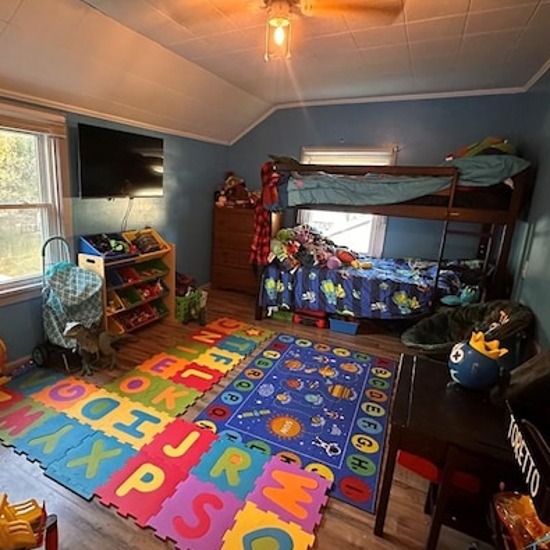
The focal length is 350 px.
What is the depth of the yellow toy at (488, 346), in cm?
147.4
